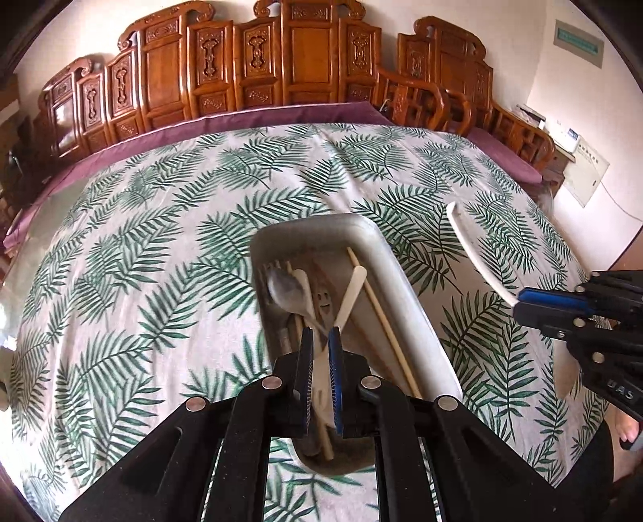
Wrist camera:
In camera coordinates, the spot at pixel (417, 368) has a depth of 194 mm.
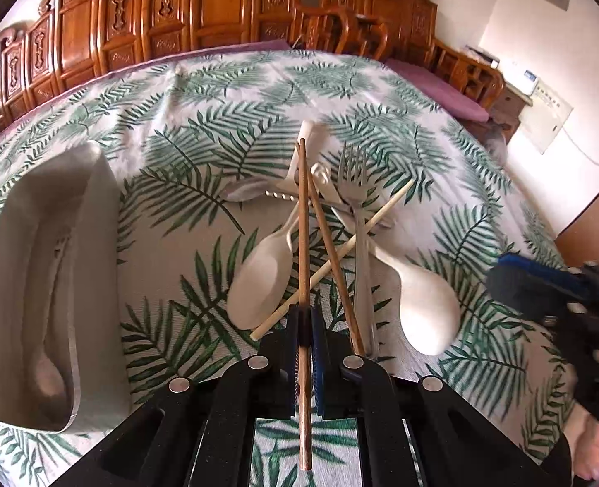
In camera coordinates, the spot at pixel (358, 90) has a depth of 364 mm.
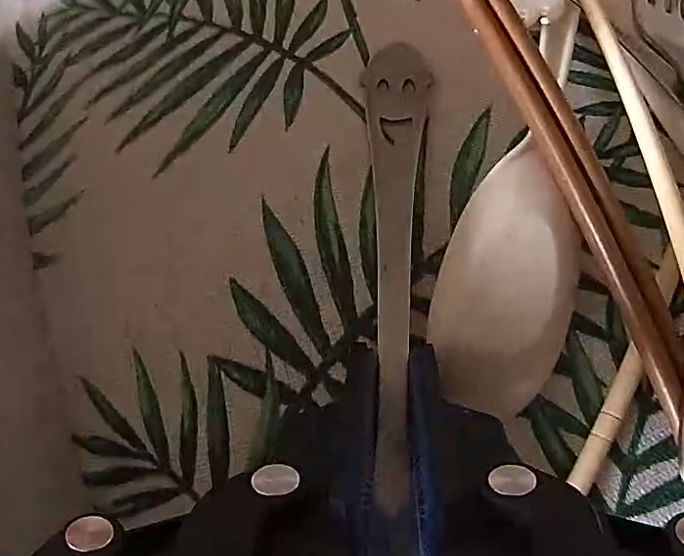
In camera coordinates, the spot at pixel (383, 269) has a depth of 137 mm.
